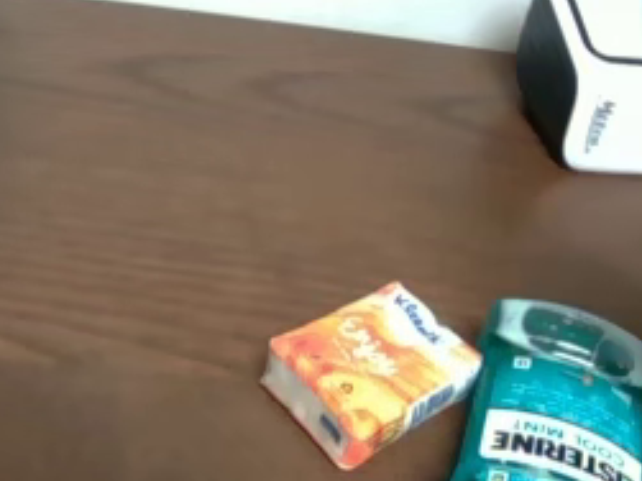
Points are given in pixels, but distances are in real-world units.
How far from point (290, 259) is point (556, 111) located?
0.22 meters

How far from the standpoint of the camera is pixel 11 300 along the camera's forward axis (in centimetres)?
34.3

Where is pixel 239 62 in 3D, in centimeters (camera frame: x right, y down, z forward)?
(-5.4, -11.6, 55.0)

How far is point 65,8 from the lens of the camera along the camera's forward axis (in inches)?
22.26

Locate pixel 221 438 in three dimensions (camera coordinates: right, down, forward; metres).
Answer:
(-0.038, 0.075, 0.308)

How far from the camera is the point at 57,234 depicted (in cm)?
38.2

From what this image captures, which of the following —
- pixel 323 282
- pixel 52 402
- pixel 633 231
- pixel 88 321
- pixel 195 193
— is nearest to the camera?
pixel 52 402

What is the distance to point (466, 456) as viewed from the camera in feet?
0.94

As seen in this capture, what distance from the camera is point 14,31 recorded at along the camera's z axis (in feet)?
1.73

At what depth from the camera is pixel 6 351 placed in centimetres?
32.0

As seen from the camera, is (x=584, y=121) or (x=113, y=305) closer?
(x=113, y=305)

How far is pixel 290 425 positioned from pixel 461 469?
0.228 ft

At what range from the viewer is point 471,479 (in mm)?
274

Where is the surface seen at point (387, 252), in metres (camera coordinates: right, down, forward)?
(0.033, 0.006, 0.419)

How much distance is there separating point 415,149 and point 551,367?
0.21 meters

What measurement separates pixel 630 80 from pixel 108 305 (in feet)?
1.06

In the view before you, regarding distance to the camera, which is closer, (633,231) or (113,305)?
(113,305)

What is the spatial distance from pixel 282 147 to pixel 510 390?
0.718ft

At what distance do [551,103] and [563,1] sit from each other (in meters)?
0.06

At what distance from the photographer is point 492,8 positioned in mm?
627

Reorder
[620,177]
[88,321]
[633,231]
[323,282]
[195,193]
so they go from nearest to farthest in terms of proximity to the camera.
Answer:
[88,321], [323,282], [195,193], [633,231], [620,177]

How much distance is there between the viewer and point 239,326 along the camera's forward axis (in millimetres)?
357

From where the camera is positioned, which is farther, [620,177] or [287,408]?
[620,177]
